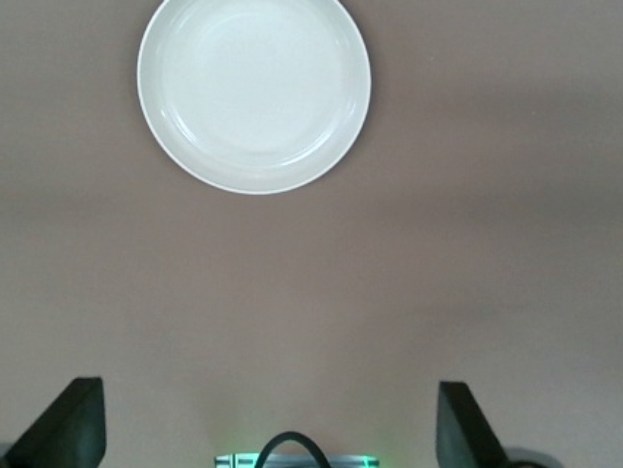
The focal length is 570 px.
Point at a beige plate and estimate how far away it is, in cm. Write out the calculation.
Pixel: (252, 78)
Edge pixels: (136, 78), (372, 78)
Size in the image = 372 - 136 = 236 px
Real size ~ 20.1 cm
Depth = focal length * real size / size in the image = 570 * 20.1 / 236 = 48.5 cm
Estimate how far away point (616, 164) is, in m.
0.534
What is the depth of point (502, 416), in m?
0.645
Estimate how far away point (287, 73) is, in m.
0.498
